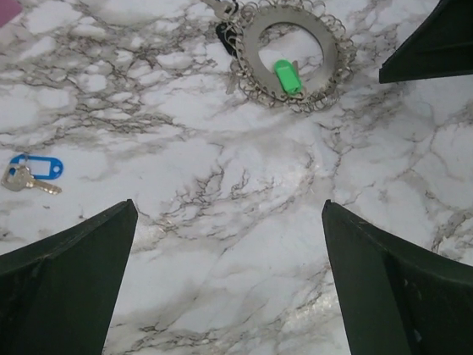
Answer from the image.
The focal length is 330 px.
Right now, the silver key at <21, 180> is 266 mm from the gripper tips.
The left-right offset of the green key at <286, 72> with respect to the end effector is 59 mm right.
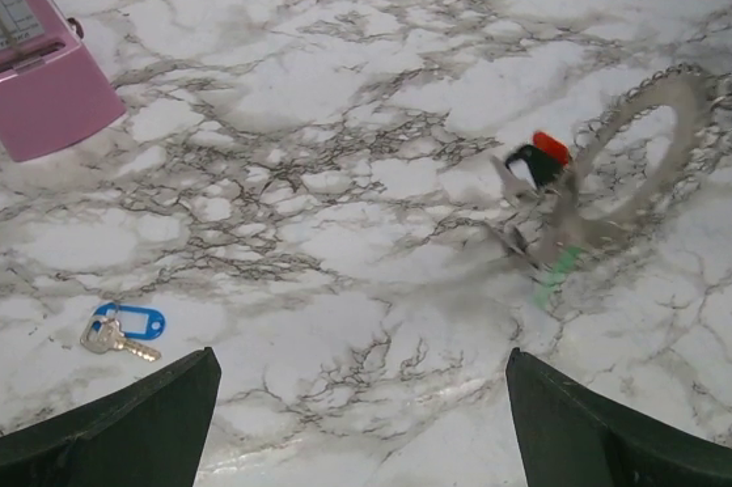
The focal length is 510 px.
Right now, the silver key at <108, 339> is 272 mm from the gripper tips.
